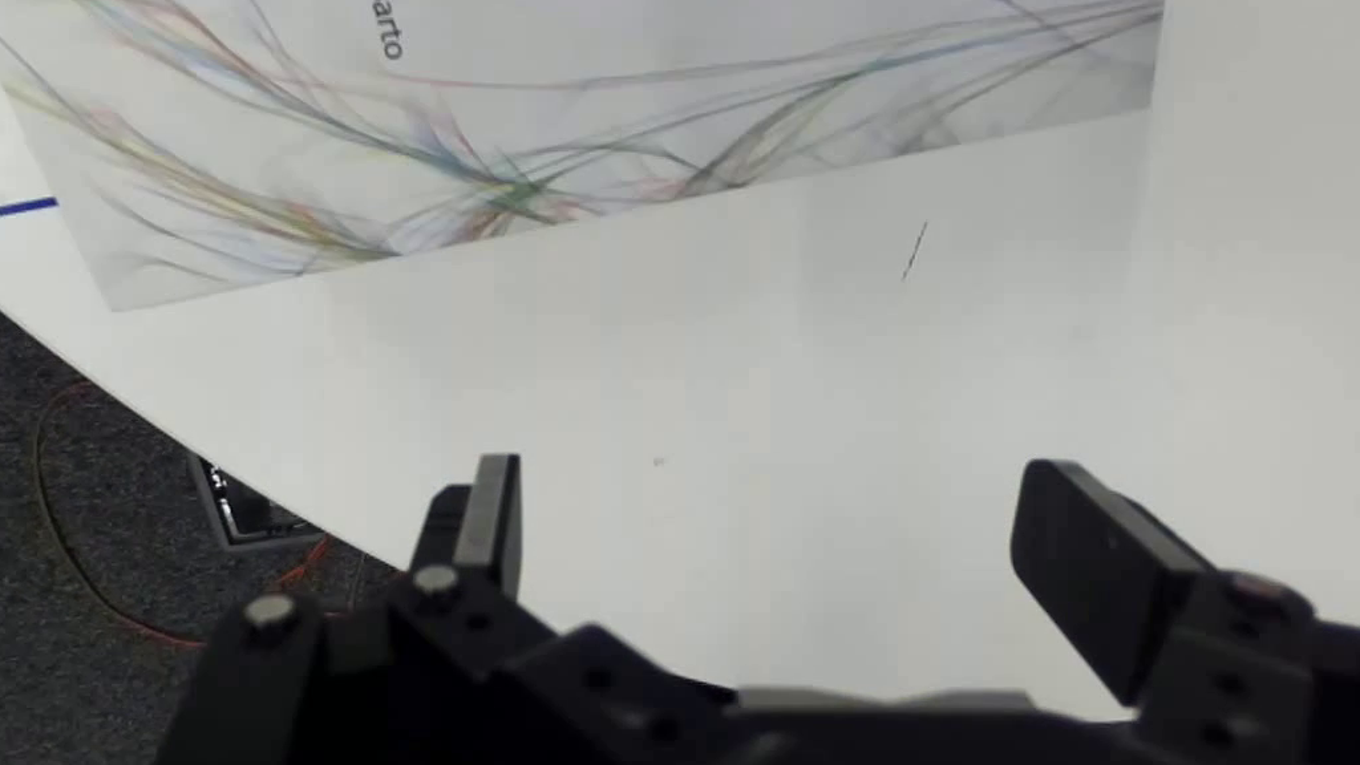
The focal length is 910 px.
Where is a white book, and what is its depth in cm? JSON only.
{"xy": [331, 84], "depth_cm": 18.1}
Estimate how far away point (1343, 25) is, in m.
0.29
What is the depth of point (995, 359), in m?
0.33
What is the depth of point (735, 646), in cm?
37.8
